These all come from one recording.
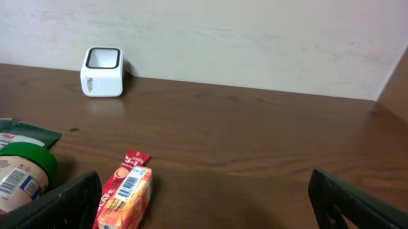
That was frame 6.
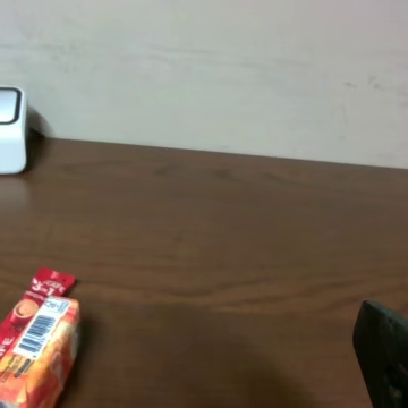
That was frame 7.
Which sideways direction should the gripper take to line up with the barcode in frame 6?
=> left
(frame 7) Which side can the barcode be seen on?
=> left
